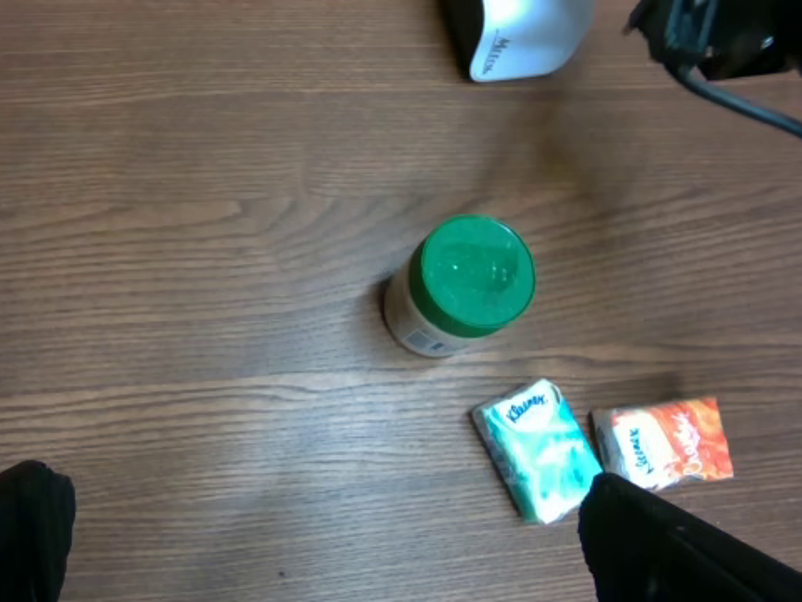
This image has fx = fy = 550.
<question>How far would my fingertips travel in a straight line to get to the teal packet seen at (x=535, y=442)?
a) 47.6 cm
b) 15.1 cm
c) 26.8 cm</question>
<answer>c)</answer>
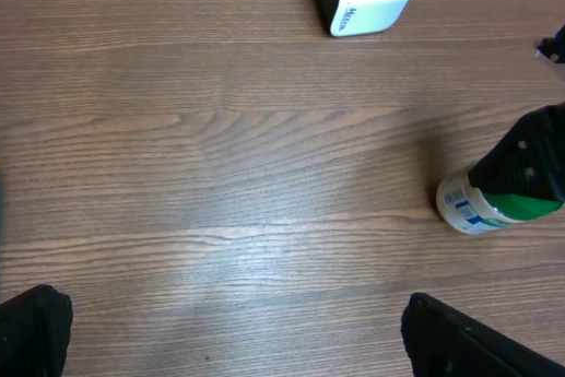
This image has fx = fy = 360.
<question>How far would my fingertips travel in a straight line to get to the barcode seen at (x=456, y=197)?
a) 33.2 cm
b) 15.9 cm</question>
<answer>a)</answer>
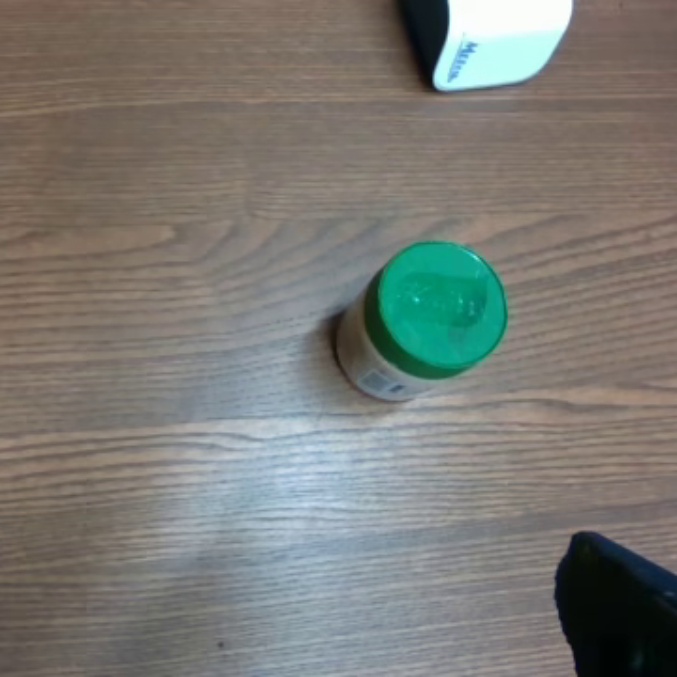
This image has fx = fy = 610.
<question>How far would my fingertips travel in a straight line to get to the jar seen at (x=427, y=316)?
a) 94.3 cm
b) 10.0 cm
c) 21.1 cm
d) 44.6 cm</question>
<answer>c)</answer>
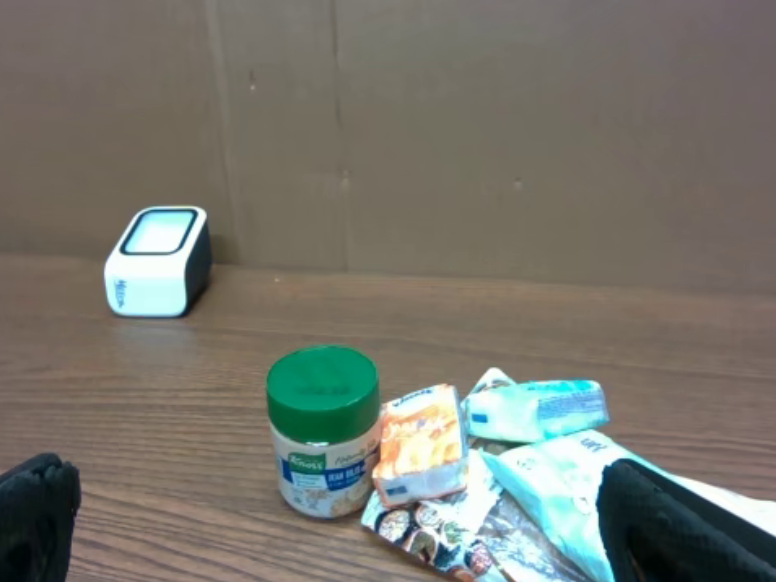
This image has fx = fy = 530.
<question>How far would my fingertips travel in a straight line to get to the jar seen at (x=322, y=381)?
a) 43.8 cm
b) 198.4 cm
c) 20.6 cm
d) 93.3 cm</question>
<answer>c)</answer>
